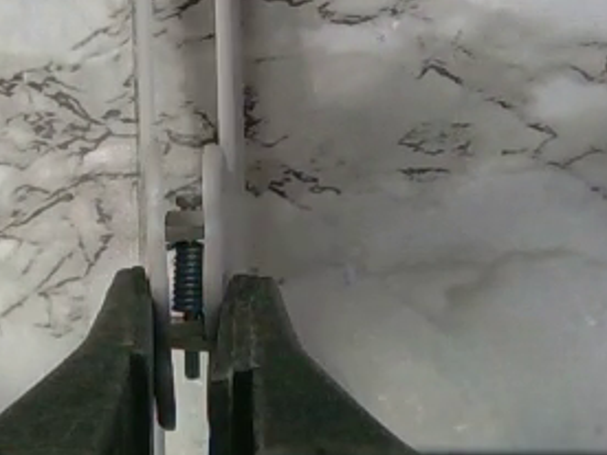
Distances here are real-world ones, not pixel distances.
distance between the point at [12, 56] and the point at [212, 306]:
99 millimetres.
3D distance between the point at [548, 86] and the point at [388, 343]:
60 millimetres.
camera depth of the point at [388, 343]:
181 millimetres.
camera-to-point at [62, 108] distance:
191 millimetres.
